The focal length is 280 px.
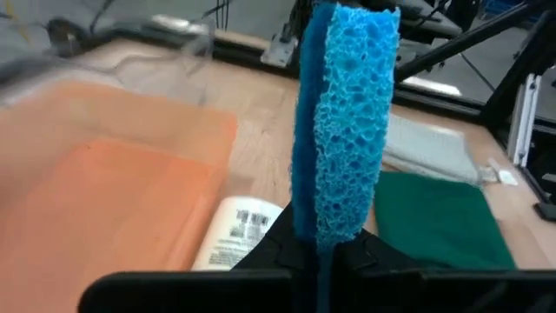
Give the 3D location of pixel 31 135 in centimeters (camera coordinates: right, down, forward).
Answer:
(-22.8, -2.2, 25.5)

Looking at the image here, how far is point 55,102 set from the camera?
269 mm

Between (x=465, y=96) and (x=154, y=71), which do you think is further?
(x=465, y=96)

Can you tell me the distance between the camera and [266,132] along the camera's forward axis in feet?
1.25

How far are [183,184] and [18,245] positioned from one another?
0.430 feet

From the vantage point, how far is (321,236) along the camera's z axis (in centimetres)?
7.3

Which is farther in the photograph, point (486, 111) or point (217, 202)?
point (486, 111)

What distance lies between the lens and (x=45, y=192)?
25.0cm

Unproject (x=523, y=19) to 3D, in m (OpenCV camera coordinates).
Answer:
(0.357, -0.205, 0.409)

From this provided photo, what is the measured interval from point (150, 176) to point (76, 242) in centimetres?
8.7

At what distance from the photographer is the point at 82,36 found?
46.5 centimetres

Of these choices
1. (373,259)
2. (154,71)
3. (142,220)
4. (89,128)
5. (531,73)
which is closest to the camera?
(373,259)

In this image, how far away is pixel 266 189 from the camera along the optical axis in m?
0.30

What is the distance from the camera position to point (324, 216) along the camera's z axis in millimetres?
72

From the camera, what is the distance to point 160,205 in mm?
262

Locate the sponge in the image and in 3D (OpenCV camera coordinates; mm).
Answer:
(319, 236), at (10, 20, 73)

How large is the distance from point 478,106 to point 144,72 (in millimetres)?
566

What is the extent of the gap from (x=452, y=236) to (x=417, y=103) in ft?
1.04
